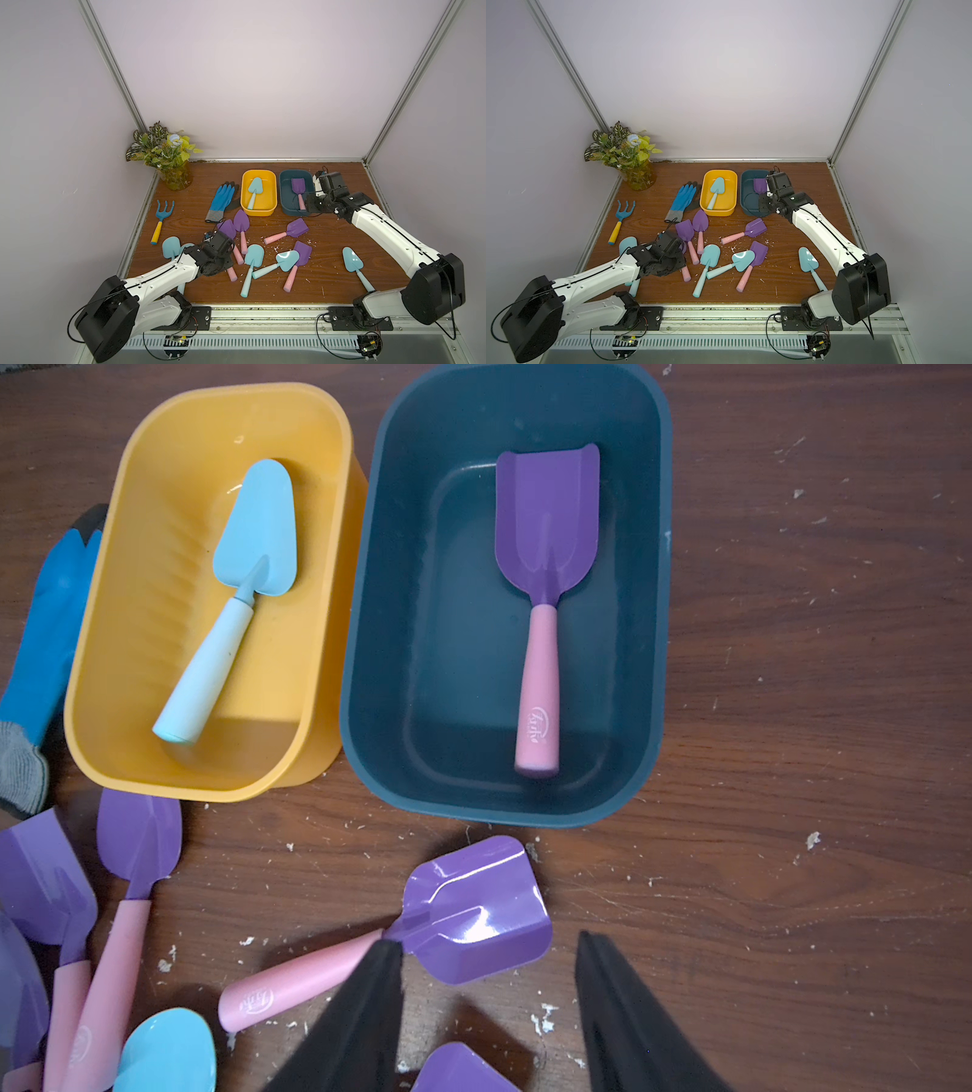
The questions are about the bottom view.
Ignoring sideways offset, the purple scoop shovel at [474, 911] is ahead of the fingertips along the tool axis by 4.2 inches.
